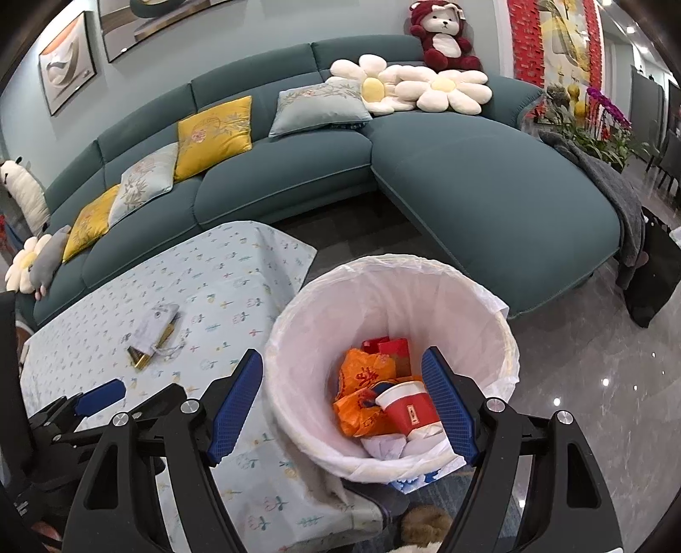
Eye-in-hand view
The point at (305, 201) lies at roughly 0.945 meters from the camera.
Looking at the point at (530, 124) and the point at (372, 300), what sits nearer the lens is the point at (372, 300).
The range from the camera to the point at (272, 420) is 0.233 meters.
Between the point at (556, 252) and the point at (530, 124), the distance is 1.571 meters.
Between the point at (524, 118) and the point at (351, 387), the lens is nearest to the point at (351, 387).
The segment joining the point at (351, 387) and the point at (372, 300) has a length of 0.129 meters.
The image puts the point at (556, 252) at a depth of 0.393 meters.
